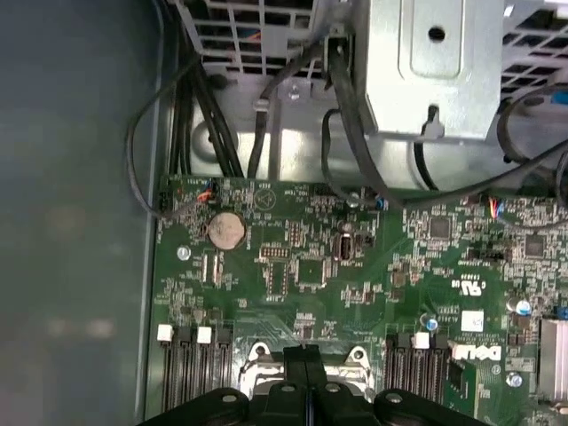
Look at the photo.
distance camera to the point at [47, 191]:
103 mm
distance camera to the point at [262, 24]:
155 mm
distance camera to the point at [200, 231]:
199 mm
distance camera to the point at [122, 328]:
166 mm
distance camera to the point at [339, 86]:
132 mm
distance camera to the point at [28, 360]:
99 mm
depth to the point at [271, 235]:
201 mm
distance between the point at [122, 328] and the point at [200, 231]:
63 mm
